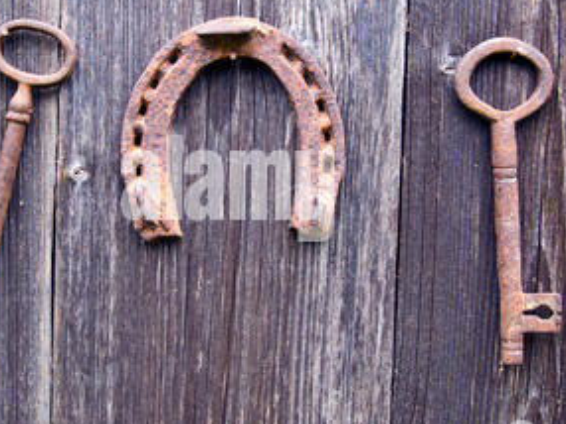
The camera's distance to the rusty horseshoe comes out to 17.2 inches.
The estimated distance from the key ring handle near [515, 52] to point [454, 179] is 3.0 inches.
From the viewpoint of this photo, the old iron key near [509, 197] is 16.8 inches away.
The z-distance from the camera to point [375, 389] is 17.8 inches.
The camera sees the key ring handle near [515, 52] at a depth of 17.1 inches.
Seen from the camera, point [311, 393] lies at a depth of 17.8 inches.
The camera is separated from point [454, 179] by 17.5 inches.
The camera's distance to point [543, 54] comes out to 17.3 inches.
